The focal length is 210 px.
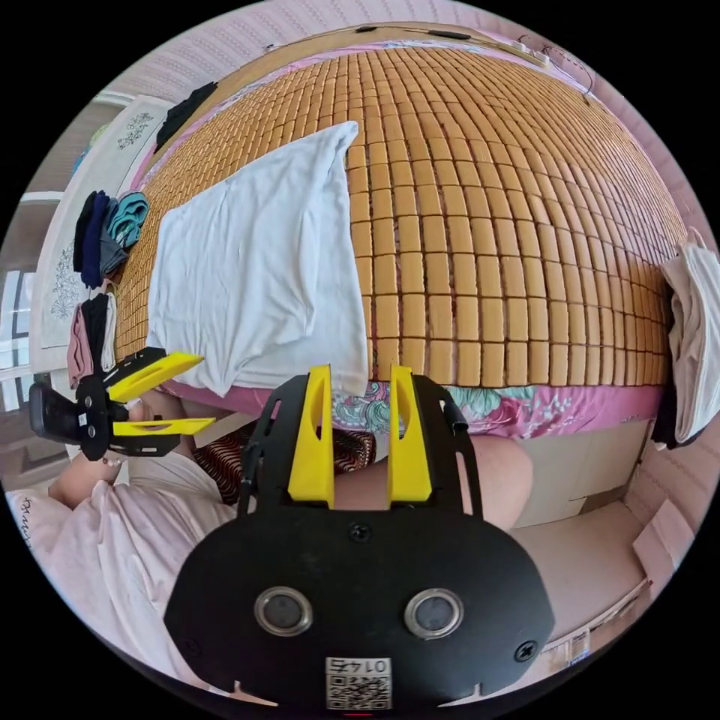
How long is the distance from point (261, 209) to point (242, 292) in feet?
0.356

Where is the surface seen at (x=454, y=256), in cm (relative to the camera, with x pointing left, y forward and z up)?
(-8.4, 16.3, 9.7)

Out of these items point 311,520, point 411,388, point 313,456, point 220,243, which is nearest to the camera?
point 311,520

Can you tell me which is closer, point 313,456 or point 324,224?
point 313,456

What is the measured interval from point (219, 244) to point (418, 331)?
29.7cm

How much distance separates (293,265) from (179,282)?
26.2cm

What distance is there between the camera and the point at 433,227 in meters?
0.165

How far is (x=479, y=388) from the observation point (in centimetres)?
17.3

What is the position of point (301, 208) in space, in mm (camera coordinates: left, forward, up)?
(62, 179, 164)

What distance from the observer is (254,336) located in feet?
0.711

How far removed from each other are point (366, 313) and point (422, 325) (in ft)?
0.172

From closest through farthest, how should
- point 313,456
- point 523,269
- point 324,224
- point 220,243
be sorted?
point 313,456 < point 523,269 < point 324,224 < point 220,243

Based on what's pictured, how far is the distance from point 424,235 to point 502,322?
0.344 feet

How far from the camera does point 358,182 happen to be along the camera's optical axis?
178mm

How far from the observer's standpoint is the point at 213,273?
239 millimetres

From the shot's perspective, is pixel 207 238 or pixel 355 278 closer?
pixel 355 278

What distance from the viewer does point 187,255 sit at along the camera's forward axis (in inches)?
10.14

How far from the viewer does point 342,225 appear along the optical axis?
0.181 m

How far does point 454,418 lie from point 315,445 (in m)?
0.056

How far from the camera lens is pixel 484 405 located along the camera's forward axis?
17.4 centimetres

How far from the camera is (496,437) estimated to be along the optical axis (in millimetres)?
196

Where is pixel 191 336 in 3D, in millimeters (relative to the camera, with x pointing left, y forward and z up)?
(259, 259, 45)

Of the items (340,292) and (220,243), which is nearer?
(340,292)
